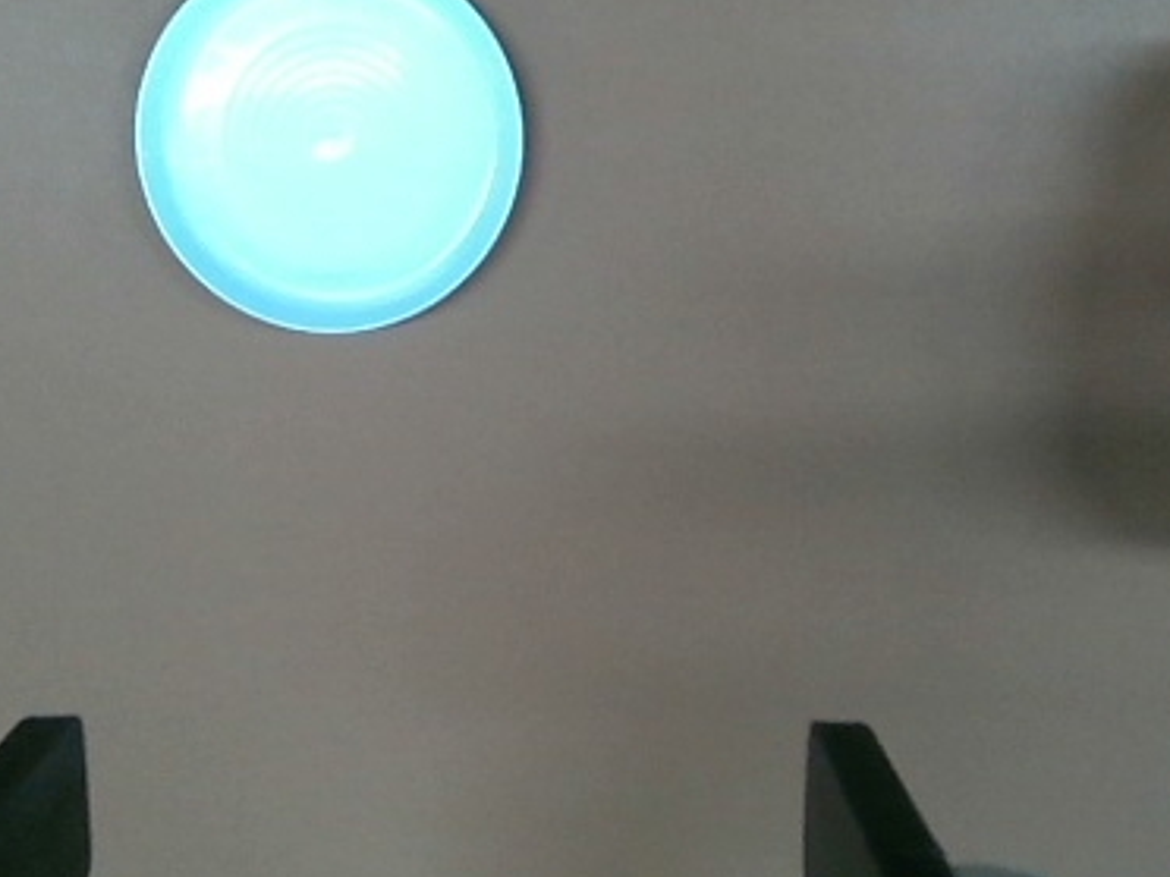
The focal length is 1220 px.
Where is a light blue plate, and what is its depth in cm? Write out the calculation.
Location: (328, 111)
Endpoints: (136, 136), (520, 136)
Apparent span = 520 - 136 = 384 px
True span ≈ 18.5 cm
Depth = focal length * true span / apparent span = 1220 * 18.5 / 384 = 58.8 cm
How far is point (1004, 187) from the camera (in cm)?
59.8
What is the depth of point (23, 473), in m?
0.63
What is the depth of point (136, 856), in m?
0.66
